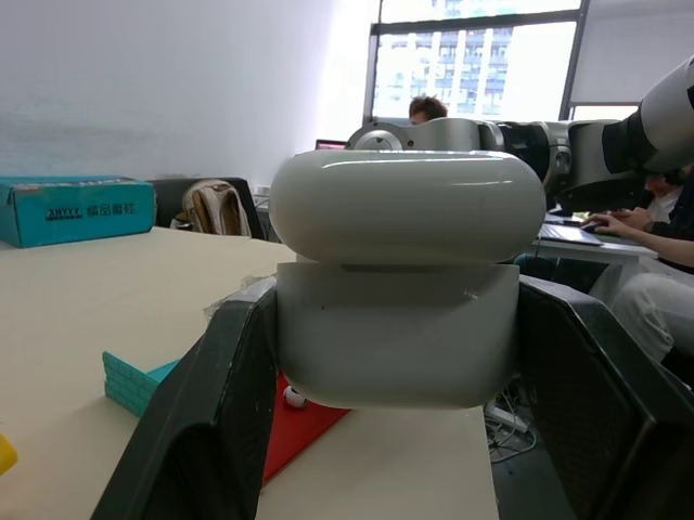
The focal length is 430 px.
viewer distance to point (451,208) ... 74 mm
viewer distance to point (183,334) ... 414 mm
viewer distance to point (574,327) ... 69 mm
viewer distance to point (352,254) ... 79 mm
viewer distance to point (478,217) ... 74 mm
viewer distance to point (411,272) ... 84 mm
